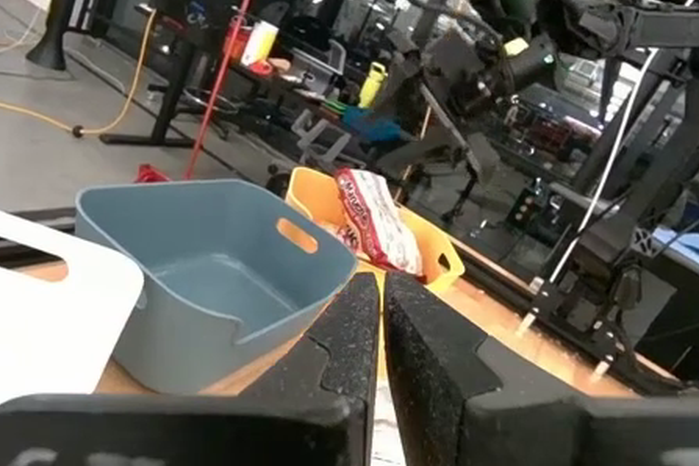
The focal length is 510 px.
the teal bin at (x=240, y=288) axial distance ahead of gripper: 32.6 cm.
left or right from the jaws to the teal bin at (x=240, y=288): Left.
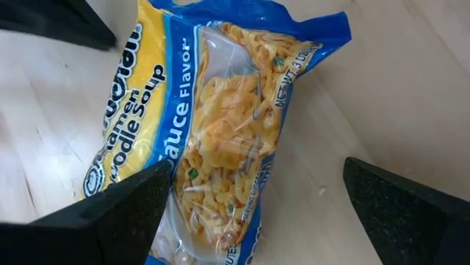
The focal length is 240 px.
the blue-and-yellow noodle packet at (x=217, y=54) axial distance ahead of gripper: 0.9 cm.
left or right from the jaws to the blue-and-yellow noodle packet at (x=217, y=54): Left.
